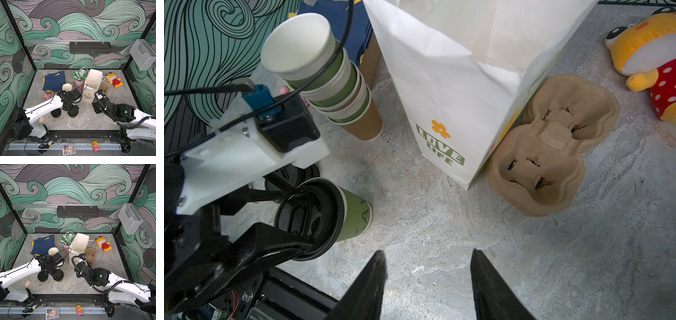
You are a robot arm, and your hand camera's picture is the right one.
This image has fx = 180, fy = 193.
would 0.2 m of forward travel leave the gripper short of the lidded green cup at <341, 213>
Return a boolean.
false
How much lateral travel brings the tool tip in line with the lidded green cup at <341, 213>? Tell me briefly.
Approximately 0.11 m left.
